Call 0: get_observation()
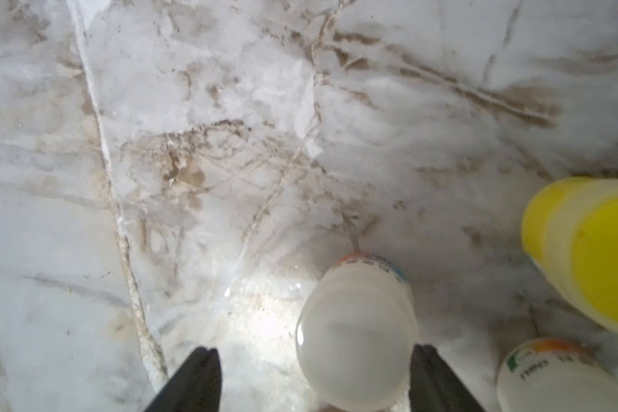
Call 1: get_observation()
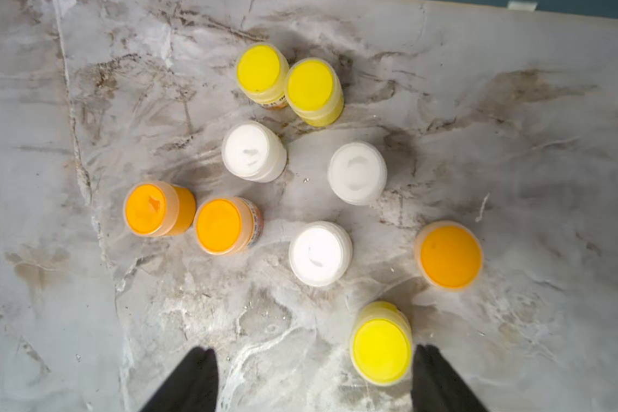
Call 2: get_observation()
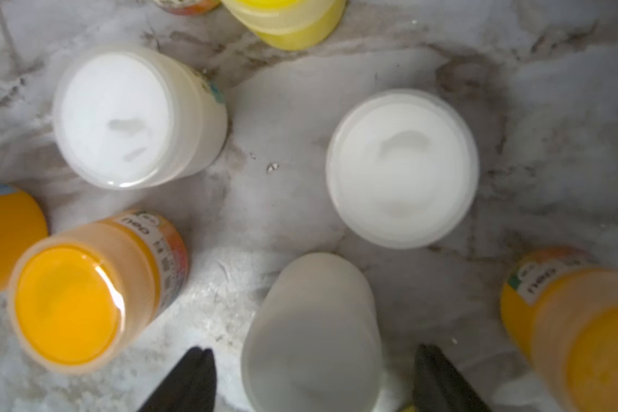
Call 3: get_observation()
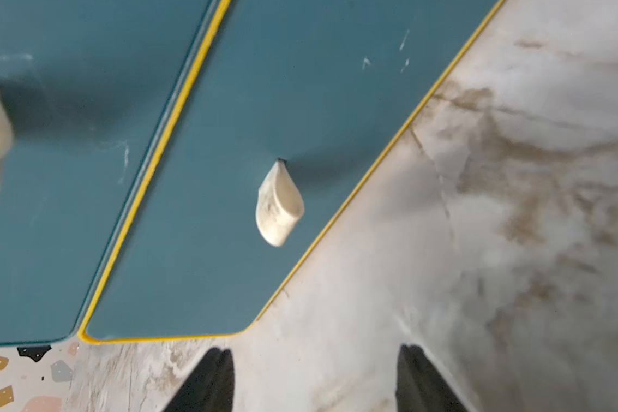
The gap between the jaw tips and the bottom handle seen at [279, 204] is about 4.1 cm.
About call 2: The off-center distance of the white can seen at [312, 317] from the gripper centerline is 0.1 cm left.
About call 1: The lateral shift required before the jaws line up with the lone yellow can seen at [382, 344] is 3.4 cm right.
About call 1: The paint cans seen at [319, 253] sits 11.0 cm from the gripper's fingertips.
